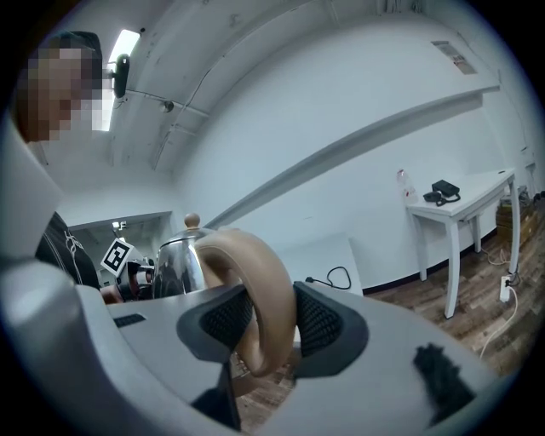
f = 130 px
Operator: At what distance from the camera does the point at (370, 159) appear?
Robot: The point at (370, 159) sits about 0.88 m away.
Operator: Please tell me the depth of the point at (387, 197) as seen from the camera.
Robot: Somewhere near 0.86 m.
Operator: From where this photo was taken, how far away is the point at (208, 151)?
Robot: Roughly 1.63 m.
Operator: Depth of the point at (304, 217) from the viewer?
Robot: Estimated at 1.25 m.
